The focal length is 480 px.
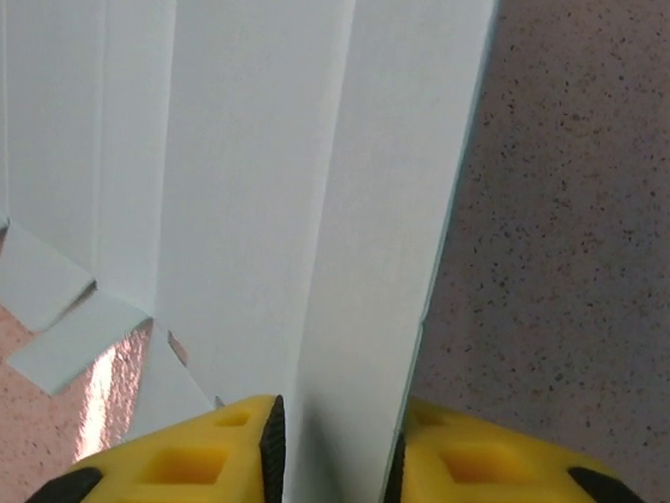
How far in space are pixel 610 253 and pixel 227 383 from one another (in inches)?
9.27

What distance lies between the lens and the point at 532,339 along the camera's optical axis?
26.8 centimetres

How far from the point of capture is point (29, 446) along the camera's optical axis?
0.264 meters

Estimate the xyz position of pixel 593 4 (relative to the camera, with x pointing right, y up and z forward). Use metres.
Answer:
(0.164, 0.157, 0.299)

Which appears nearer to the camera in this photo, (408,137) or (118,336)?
(408,137)

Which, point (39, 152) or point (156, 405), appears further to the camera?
point (39, 152)

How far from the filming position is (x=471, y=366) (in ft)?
0.875

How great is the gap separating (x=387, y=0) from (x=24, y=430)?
0.991 feet

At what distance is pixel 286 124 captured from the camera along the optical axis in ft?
0.357

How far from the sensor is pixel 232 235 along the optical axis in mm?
135

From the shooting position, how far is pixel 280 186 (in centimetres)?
11.2

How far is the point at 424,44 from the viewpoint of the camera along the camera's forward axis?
0.218ft

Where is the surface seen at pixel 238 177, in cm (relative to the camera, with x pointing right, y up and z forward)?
(-2.7, 2.1, 13.1)

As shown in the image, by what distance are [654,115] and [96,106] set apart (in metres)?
0.308

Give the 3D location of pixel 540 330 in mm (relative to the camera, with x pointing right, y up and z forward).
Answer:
(116, -44, 269)

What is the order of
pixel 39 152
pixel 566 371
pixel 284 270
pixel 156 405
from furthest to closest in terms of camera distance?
pixel 566 371, pixel 39 152, pixel 156 405, pixel 284 270

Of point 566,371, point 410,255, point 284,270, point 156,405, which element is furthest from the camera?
point 566,371

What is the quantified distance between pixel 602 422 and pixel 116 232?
0.874 feet

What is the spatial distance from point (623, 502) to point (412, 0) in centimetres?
7.1

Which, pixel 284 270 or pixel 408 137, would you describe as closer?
pixel 408 137

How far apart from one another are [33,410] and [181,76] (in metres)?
0.221

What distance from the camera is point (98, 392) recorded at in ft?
0.880

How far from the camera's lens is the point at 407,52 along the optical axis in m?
0.070
